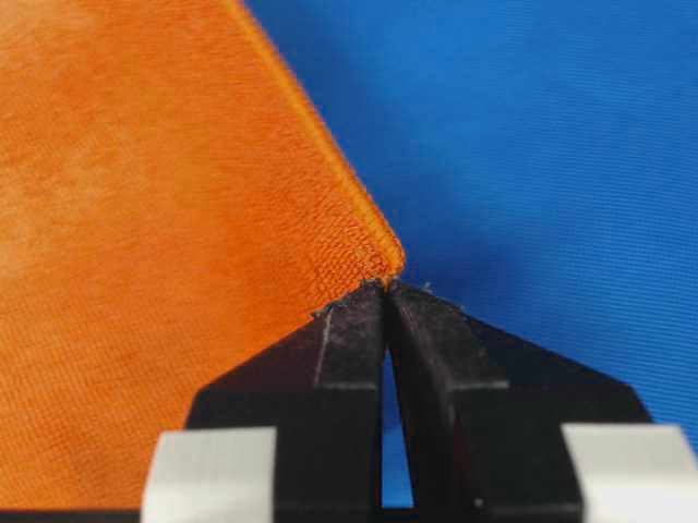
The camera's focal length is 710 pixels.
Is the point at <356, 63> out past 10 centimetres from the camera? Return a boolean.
true
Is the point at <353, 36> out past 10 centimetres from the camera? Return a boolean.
true
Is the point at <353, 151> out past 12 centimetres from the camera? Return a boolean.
true
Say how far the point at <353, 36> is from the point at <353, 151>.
4.3 centimetres
